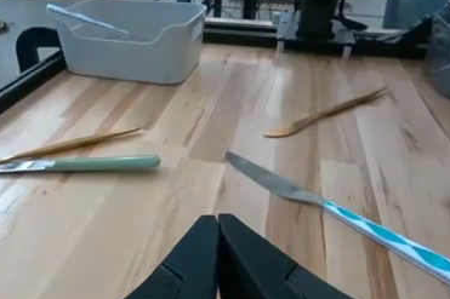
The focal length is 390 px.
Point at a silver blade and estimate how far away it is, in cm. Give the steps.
Position in the image: (275, 183)
Edge pixels: (226, 159), (318, 205)
Size in the image = sqrt((318 - 226)**2 + (205 - 159)**2) = 103 px
Real size ~ 9.8 cm
Distance = focal length * real size / size in the image = 390 * 9.8 / 103 = 37.1 cm
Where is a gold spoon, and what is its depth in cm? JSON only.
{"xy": [328, 111], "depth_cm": 46.6}
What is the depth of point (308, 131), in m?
0.433
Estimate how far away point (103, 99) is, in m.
0.500
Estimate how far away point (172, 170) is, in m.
0.371
